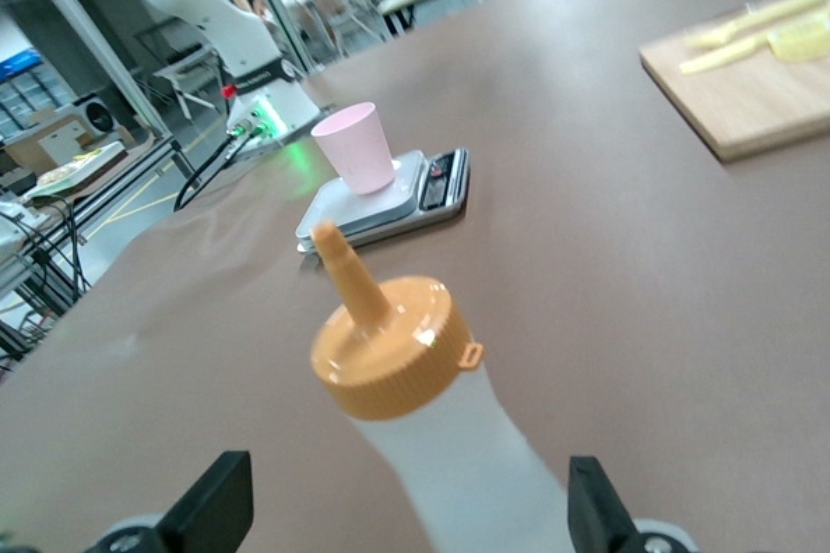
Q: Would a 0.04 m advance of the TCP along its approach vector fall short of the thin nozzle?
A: No.
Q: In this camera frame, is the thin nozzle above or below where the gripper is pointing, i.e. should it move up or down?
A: up
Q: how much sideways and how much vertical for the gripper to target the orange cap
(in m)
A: left: 0.008, up: 0.034
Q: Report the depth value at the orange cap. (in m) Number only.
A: 0.166
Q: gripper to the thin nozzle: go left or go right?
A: left
